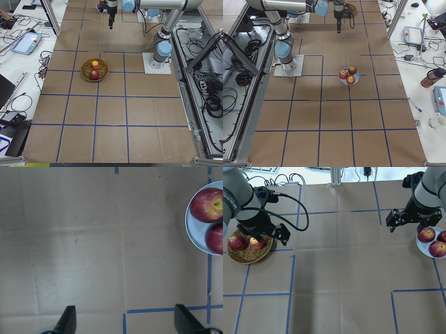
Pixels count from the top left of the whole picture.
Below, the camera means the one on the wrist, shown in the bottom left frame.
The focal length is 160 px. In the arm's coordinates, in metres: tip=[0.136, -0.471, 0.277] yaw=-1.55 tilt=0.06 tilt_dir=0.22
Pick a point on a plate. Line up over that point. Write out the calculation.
Plate: pixel (195, 233)
Where the gripper would land: (118, 266)
Error right in the image ~ 0.201 m
Error up in the image ~ 0.085 m
Image right, in the arm's axes = (cos(yaw), sin(yaw)) = (cos(-1.55), sin(-1.55)) = (0.021, -1.000)
Image up, in the arm's axes = (-sin(yaw), cos(yaw)) = (1.000, 0.021)
Move = error right * image right + error up * image up = 0.201 * (0.021, -1.000) + 0.085 * (1.000, 0.021) = (0.089, -0.199) m
Goal = tip + move = (0.136, -0.471) + (0.089, -0.199) = (0.225, -0.670) m
Length of the move = sqrt(0.089**2 + (-0.199)**2) = 0.218 m
Already lined up (within 0.02 m)? 0.218 >= 0.02, so no
